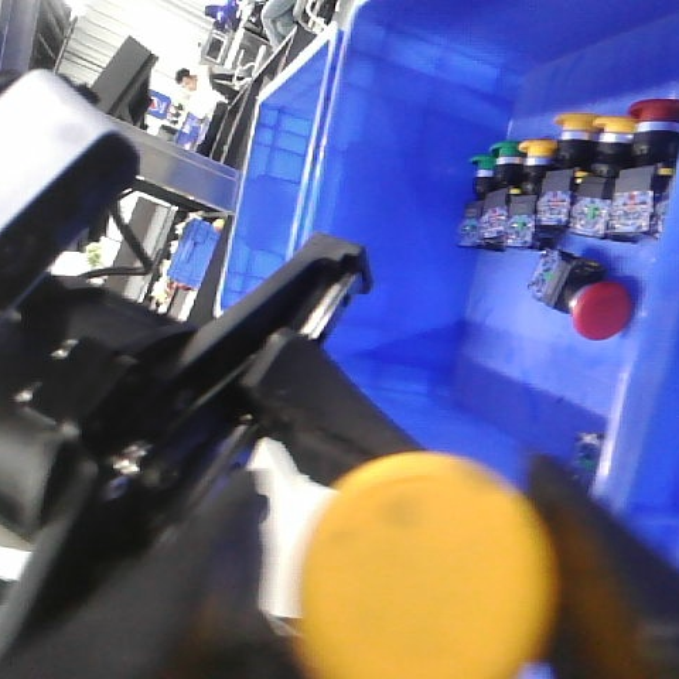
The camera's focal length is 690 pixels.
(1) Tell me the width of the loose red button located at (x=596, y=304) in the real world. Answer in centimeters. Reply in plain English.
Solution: The true width of the loose red button located at (x=596, y=304) is 3.9 cm.
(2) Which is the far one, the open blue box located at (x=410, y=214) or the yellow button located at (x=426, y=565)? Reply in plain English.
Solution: Comparing the yellow button located at (x=426, y=565) and the open blue box located at (x=410, y=214), the more distant object is the open blue box.
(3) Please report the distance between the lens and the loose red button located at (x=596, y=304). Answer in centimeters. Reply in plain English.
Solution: Measured from the camera, the loose red button located at (x=596, y=304) is 42.9 cm away.
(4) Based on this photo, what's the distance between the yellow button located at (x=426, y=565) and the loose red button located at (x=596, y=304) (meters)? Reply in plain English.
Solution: Straight-line distance, the yellow button located at (x=426, y=565) to the loose red button located at (x=596, y=304): 0.356 m.
